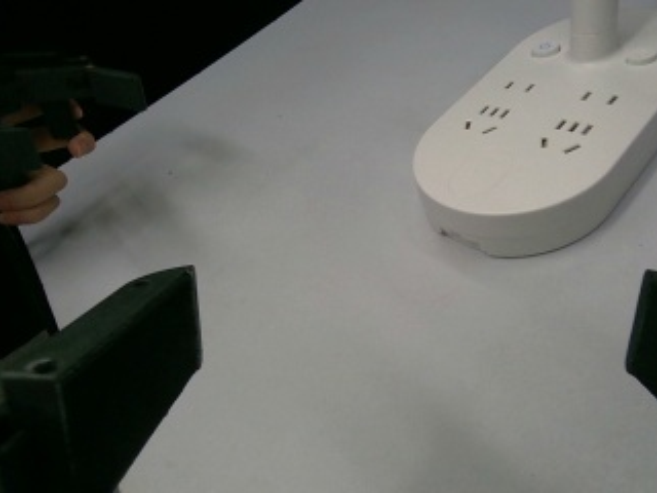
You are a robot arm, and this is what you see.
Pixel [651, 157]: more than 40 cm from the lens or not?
no
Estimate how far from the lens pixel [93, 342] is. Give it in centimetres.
about 6.8 cm
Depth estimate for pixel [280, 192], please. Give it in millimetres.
about 319 mm
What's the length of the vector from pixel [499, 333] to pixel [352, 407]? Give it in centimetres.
about 6.9 cm
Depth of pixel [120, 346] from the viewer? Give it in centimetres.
about 7.1 cm
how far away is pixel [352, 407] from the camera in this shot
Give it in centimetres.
about 18.8 cm
